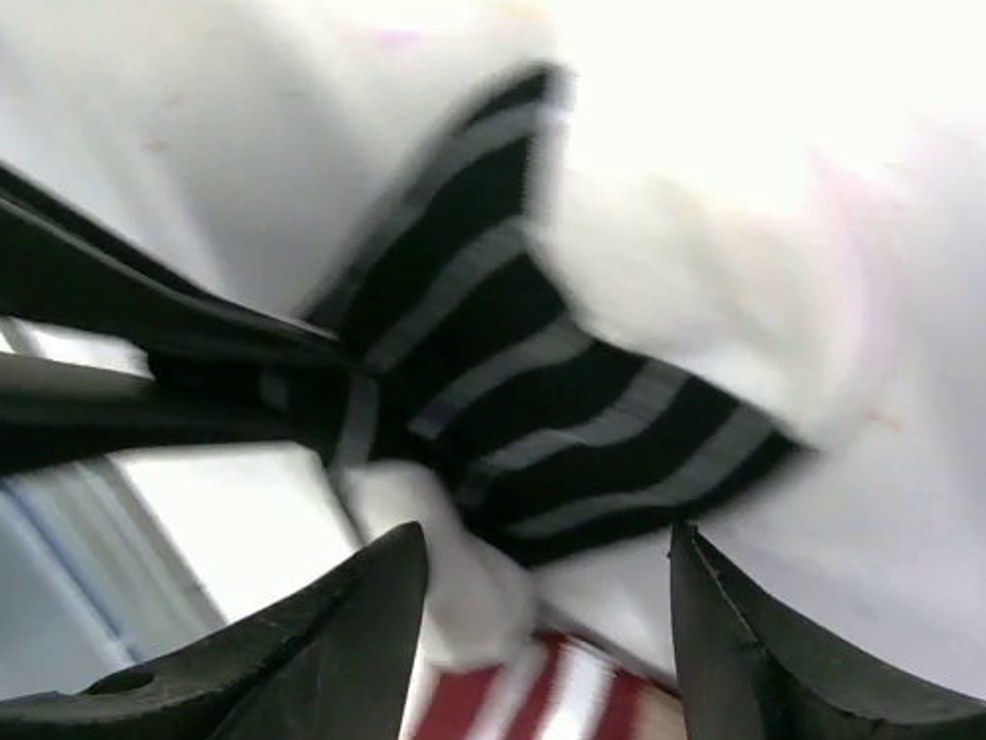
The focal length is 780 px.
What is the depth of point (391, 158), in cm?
14.9
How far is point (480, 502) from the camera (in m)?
0.17
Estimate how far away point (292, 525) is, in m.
0.23
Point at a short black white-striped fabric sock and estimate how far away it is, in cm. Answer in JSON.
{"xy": [568, 443], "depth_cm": 15.1}
